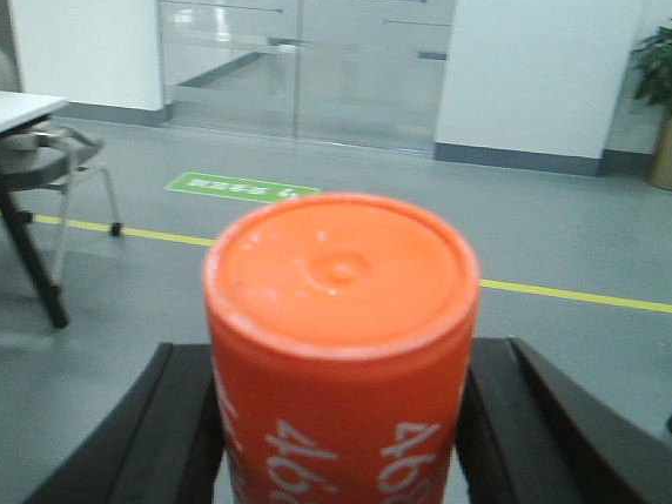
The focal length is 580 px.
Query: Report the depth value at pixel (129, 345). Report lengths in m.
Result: about 1.778 m
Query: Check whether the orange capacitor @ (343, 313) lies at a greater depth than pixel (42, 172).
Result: no
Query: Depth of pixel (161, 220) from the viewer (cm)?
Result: about 256.9 cm
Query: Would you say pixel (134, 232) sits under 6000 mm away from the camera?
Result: yes
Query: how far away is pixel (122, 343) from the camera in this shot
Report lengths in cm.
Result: about 178.7 cm
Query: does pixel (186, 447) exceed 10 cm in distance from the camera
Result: no
